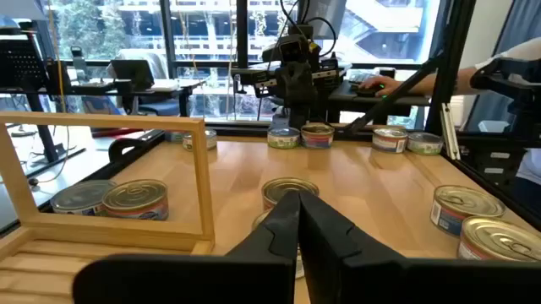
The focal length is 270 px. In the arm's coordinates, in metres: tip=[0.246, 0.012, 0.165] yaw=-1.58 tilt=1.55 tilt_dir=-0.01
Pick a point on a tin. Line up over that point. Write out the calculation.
Tin: pixel (494, 240)
Spot straight below the gripper: below the image
Gap right in the image ~ 0.244 m
Gap up in the image ~ 0.159 m
Image right, in the arm's axes = (cos(yaw), sin(yaw)) = (cos(-1.58), sin(-1.58)) = (-0.009, -1.000)
Image up, in the arm's axes = (-sin(yaw), cos(yaw)) = (1.000, -0.009)
Move = gap right * image right + gap up * image up = 0.244 * (-0.009, -1.000) + 0.159 * (1.000, -0.009) = (0.157, -0.245) m
New position = tip + move = (0.246, 0.012) + (0.157, -0.245) = (0.403, -0.233) m
Length of the move = sqrt(0.157**2 + (-0.245)**2) = 0.291 m
Lined up to begin with (within 0.02 m)? 0.291 >= 0.02, so no
